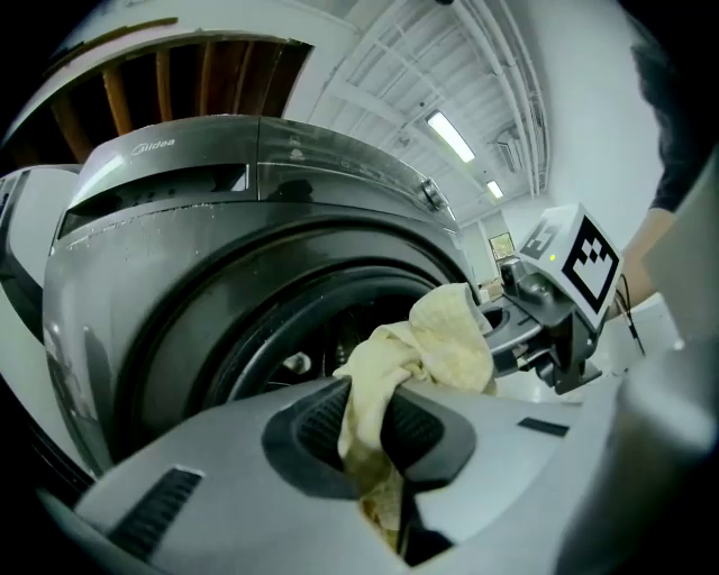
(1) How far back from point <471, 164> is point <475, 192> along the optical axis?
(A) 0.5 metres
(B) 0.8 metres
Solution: (B)
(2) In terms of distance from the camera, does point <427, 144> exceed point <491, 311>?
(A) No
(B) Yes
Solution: (B)
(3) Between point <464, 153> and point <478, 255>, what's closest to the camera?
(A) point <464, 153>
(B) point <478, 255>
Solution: (A)
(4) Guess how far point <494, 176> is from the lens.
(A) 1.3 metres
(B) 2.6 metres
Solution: (B)
